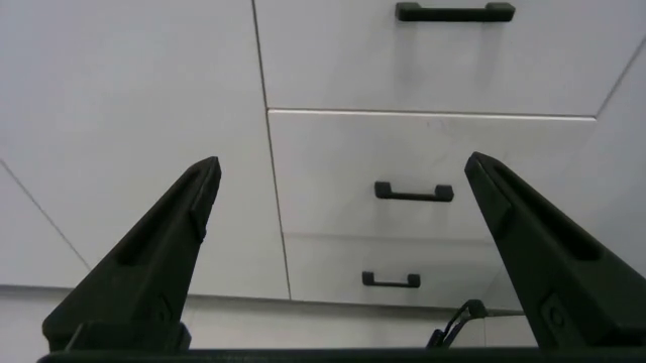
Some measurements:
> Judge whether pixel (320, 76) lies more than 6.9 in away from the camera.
Yes
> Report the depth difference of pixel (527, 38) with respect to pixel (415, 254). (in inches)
-8.4
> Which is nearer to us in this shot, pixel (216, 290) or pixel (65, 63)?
pixel (65, 63)
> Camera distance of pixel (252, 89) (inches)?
14.2
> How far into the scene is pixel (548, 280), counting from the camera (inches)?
3.4
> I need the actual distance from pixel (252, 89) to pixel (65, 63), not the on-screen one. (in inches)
7.9
